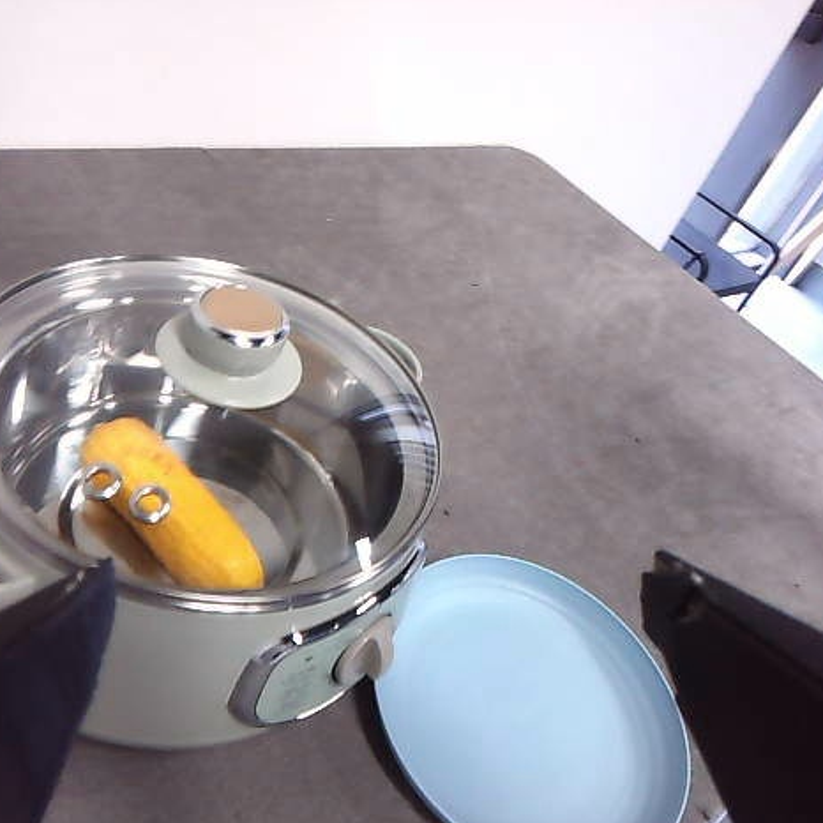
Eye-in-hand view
(1) How much further along its pointing direction must the tool tip go to reach the level of the corn @ <179, 509>?
[A] 9.6 inches
[B] 30.1 inches
[C] 17.0 inches
Solution: A
(2) Distance from the end of the fingers to the steamer @ <158, 666>, please.
[A] 0.8 inches
[B] 1.8 inches
Solution: B
(3) can u tell if the corn @ <179, 509> is left or right of gripper
[A] right
[B] left
Solution: B
